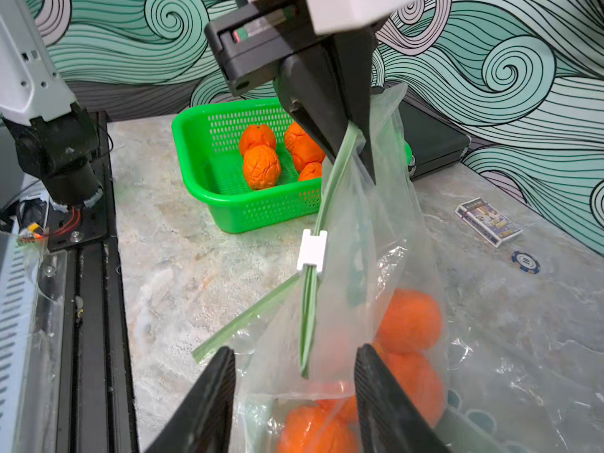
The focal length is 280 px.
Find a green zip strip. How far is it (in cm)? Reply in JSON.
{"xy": [352, 135], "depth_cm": 14.9}
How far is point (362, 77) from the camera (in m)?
0.145
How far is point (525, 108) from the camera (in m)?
0.541
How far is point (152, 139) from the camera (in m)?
0.589
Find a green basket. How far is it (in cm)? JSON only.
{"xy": [210, 126], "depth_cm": 52.8}
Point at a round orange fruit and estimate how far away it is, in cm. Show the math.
Position in the image: (260, 163)
Edge pixels: (242, 171), (279, 162)
Span in pixels = sqrt((279 - 242)^2 + (171 - 162)^2) = 38 px
True span: about 6.3 cm
Distance = focal length * true span / span in pixels = 280 * 6.3 / 38 = 46.4 cm
